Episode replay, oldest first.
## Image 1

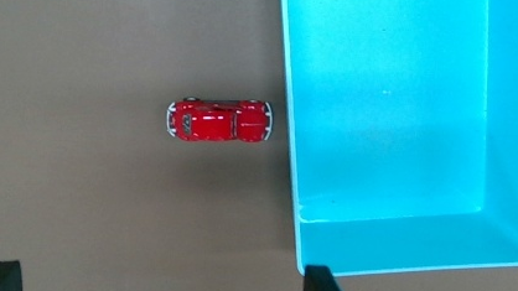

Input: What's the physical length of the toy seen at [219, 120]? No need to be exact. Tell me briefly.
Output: 11 cm.
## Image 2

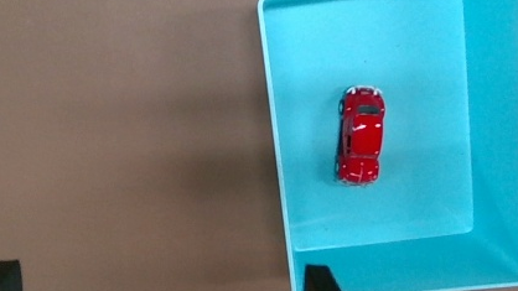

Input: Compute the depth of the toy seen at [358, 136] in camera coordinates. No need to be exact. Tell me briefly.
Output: It's 52 cm away.
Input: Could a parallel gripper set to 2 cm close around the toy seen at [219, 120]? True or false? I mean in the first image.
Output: False.
